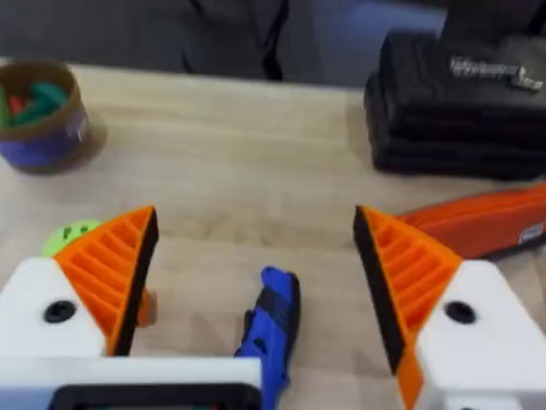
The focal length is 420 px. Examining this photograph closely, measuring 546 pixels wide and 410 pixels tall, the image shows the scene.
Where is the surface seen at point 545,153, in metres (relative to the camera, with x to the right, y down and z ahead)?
(0.346, -0.066, 0.543)

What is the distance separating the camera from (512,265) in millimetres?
508

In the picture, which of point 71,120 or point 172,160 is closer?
point 71,120

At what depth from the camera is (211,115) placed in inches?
24.92

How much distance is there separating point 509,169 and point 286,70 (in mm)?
1160

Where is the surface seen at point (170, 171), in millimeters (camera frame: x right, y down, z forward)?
(-141, -46, 563)

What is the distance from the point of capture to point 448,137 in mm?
532

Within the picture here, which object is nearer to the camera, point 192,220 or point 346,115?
point 192,220

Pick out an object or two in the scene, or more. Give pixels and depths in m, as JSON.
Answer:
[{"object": "screwdriver", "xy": [273, 325], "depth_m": 0.412}, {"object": "black case", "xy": [466, 103], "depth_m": 0.493}]

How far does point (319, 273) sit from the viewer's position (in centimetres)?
48.8

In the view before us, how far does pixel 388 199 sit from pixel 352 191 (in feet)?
0.158

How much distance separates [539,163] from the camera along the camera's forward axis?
1.817 ft

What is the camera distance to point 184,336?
437 mm

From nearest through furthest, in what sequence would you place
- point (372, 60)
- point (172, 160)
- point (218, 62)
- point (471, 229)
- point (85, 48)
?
point (471, 229)
point (172, 160)
point (372, 60)
point (218, 62)
point (85, 48)

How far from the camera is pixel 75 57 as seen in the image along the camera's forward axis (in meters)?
2.112

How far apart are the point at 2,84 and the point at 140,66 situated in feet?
5.191

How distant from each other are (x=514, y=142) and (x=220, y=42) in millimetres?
1371

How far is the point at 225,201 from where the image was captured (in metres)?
0.540
